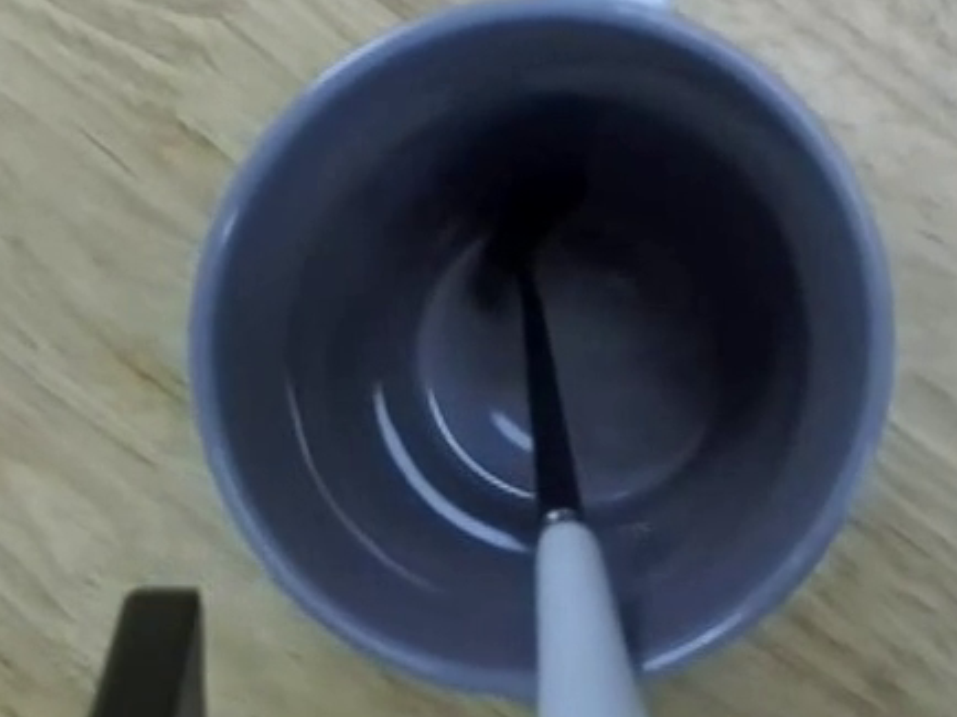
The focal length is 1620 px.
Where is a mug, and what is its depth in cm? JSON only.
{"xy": [292, 387], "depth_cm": 22.7}
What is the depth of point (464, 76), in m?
0.208
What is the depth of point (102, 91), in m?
0.331
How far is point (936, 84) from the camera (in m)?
0.303
